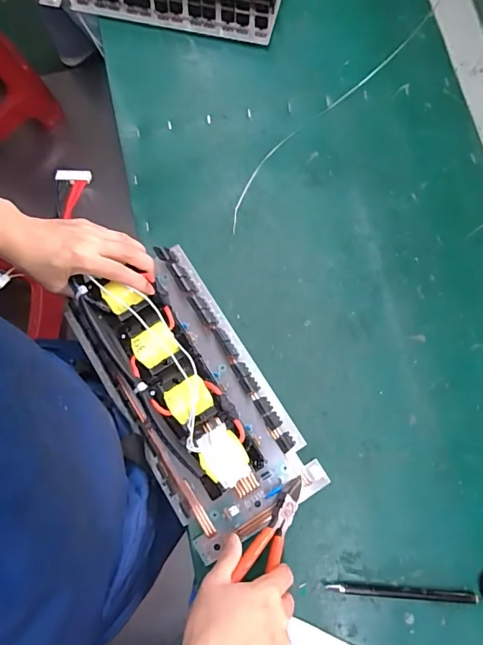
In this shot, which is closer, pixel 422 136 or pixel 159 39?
pixel 422 136

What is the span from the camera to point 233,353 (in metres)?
0.432

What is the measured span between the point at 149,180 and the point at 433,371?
0.368 m

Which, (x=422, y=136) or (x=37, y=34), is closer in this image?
(x=422, y=136)

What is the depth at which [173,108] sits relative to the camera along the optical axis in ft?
1.662

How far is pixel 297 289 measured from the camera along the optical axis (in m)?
0.457

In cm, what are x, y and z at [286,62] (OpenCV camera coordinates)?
(5.4, -30.7, 51.7)

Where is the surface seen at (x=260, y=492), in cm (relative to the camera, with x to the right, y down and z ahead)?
(1.9, 16.3, 40.4)

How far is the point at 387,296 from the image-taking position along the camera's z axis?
444 millimetres

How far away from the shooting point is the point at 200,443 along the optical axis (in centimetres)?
38.3

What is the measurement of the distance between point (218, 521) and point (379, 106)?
478mm

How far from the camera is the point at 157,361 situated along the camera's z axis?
40.3cm

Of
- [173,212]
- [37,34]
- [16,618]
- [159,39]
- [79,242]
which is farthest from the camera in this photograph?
[37,34]

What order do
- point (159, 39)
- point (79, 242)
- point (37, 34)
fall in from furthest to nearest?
point (37, 34) > point (159, 39) > point (79, 242)

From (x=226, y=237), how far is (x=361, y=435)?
25.1cm

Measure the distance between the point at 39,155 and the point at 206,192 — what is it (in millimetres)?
1036

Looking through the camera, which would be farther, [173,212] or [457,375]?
[173,212]

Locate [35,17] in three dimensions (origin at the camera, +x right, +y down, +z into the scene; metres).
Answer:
(-0.656, -0.972, 1.440)

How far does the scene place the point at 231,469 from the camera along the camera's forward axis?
1.231ft

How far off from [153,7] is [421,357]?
505 millimetres

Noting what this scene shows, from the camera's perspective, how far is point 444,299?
43.8cm

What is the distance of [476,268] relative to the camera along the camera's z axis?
0.441 m

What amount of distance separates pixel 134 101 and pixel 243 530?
0.479 meters
